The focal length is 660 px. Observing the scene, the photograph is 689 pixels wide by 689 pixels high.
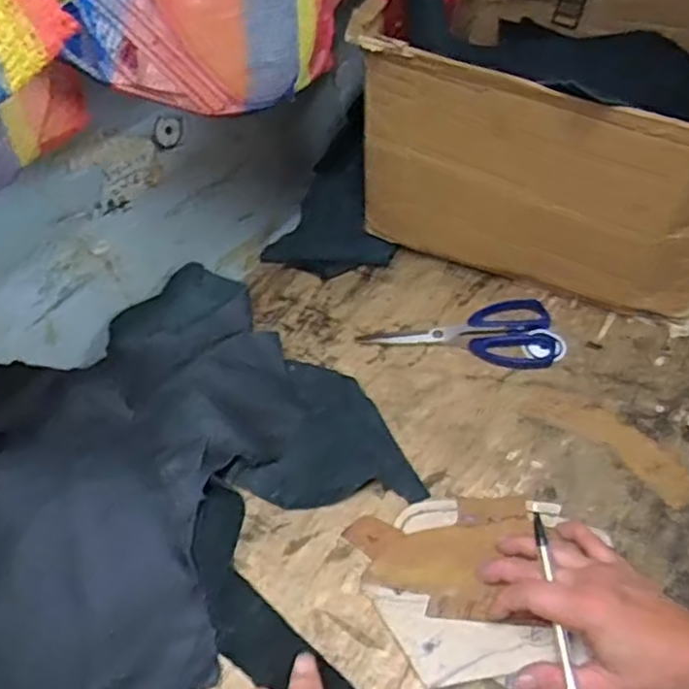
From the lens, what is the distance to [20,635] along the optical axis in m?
0.476

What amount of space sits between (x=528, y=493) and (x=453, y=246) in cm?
26.9

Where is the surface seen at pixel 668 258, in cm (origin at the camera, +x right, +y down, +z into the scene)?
(28.1, -7.5, 56.3)

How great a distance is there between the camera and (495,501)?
1.689 ft

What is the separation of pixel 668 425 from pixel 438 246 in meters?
0.278

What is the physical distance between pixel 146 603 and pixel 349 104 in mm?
607

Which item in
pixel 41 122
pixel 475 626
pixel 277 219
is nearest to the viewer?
pixel 41 122

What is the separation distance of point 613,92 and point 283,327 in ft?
1.373

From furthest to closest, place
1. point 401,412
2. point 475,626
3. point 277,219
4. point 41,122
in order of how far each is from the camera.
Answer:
point 277,219 > point 401,412 > point 475,626 > point 41,122

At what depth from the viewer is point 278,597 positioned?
1.597ft

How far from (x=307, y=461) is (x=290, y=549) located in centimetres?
7.4

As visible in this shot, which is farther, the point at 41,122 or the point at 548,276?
the point at 548,276

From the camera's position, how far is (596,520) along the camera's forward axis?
49.9 cm

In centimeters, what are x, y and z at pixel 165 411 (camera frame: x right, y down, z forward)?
(-14.9, 5.6, 56.1)

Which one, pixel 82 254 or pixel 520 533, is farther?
pixel 82 254

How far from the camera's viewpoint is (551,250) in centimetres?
61.0

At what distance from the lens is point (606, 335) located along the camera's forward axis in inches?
24.56

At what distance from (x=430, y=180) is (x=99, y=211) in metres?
0.301

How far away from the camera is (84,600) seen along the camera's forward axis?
1.600ft

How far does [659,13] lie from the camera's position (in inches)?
29.63

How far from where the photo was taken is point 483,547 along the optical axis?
0.485m

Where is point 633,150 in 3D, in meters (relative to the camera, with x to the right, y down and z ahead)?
(0.219, -0.147, 0.488)

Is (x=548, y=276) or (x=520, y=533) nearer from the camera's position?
(x=520, y=533)
